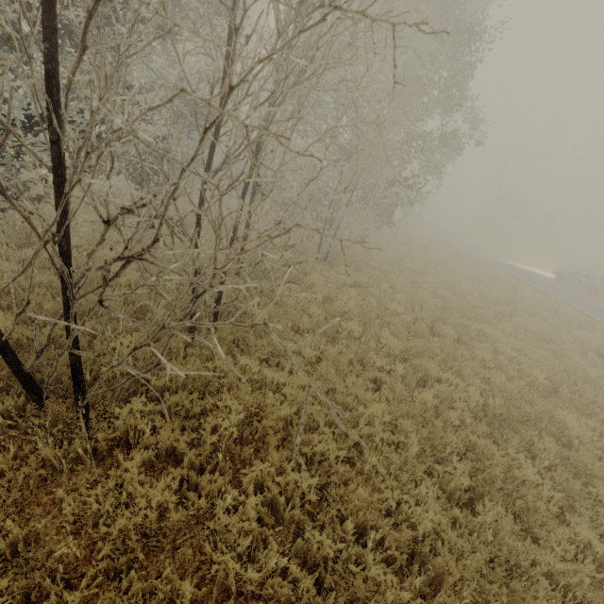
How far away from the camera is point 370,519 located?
3939 millimetres

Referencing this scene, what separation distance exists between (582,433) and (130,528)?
855 cm

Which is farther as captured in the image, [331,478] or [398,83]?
[331,478]

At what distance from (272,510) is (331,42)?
9.65 metres

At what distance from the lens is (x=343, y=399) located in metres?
5.88

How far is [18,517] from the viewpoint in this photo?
134 inches

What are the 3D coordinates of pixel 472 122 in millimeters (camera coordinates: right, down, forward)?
(8963, -9460, 15891)

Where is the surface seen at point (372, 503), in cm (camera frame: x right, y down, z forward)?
(97, 279, 418)

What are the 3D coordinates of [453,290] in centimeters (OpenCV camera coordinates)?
(723, -56, 1441)

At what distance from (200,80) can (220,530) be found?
15461 millimetres

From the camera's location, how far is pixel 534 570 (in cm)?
379

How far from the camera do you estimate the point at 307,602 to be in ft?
10.2

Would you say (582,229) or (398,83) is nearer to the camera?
(398,83)

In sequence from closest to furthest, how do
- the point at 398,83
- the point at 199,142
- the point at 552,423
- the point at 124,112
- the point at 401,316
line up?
1. the point at 398,83
2. the point at 199,142
3. the point at 124,112
4. the point at 552,423
5. the point at 401,316

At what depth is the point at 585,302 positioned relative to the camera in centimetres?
1898

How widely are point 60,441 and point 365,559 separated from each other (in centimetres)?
430

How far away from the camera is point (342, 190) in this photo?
40.3 ft

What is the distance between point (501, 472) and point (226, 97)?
6571mm

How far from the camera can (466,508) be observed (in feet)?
15.7

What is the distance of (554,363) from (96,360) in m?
12.4

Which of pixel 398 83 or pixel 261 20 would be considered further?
pixel 261 20

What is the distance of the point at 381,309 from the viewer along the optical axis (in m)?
10.4

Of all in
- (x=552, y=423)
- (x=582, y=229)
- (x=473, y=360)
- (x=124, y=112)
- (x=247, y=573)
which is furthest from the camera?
(x=582, y=229)
